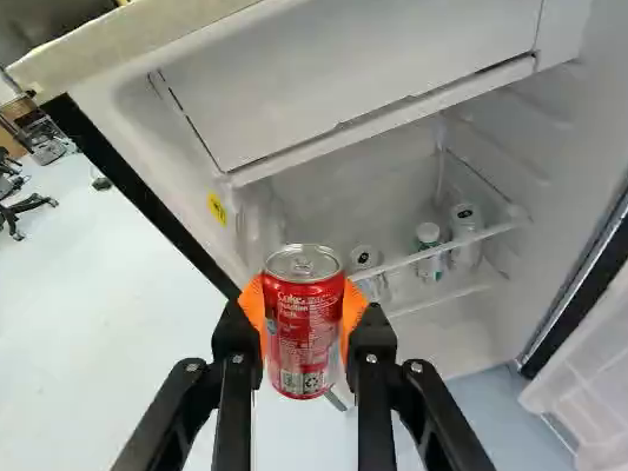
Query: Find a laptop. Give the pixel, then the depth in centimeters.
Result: I can't find the laptop in this picture.
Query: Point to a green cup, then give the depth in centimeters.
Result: This image doesn't seem to have a green cup in it.
Query: Find the open fridge and give the pixel.
Result: (390, 150)
Query: What depth would a depth sensor at the camera report for the small bottle? Use centimeters.
Result: Roughly 46.5 cm.
Query: Locate a red can with one point.
Result: (304, 332)
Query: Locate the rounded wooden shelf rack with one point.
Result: I can't answer that: there isn't a rounded wooden shelf rack in the photo.
